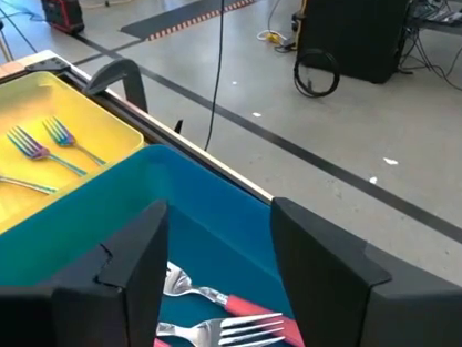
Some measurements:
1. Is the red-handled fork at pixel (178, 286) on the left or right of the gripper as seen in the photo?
left
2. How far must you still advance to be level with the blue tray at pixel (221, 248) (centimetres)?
17.5
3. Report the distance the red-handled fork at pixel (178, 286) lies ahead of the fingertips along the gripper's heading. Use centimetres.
13.9
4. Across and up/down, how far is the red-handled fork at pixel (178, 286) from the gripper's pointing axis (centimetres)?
left by 2.0, down by 15.0
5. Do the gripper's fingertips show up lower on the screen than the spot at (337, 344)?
no
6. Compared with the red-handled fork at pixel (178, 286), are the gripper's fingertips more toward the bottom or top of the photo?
top
